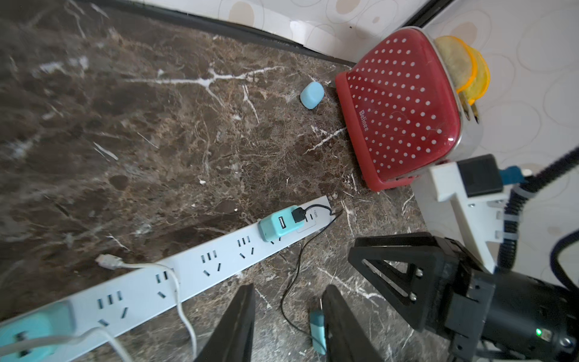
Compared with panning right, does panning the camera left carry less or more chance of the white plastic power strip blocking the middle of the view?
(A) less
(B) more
B

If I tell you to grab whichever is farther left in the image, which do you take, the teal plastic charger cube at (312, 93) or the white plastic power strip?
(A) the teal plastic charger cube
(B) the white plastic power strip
B

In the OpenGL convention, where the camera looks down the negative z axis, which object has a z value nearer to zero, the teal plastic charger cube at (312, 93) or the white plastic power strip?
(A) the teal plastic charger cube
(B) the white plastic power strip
B

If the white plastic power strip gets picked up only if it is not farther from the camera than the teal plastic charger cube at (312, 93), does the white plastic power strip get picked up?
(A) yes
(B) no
A

